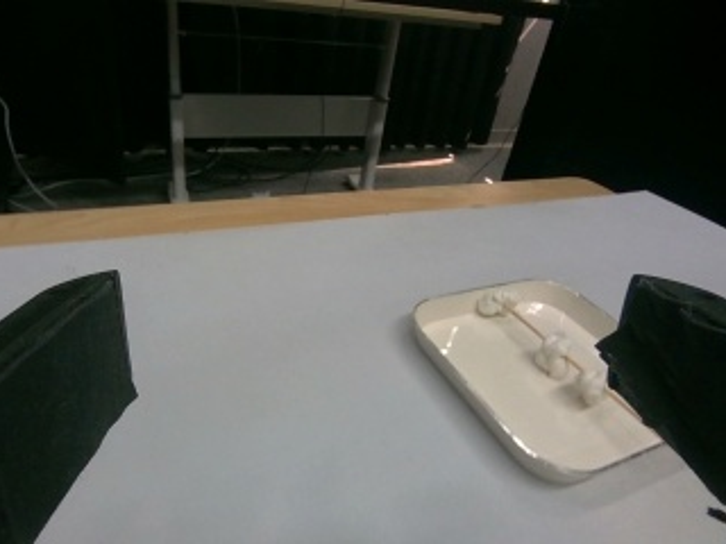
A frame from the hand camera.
depth to the surface at (427, 71) (meters) = 2.23
depth at the surface at (230, 121) (meters) = 1.65
closer one (the surface at (32, 150), the surface at (470, 137)) = surface at (32, 150)
the surface at (491, 187) distance from viewpoint (meters) = 0.65
straight-line distance the surface at (491, 187) to the surface at (230, 121) (meters) = 1.25
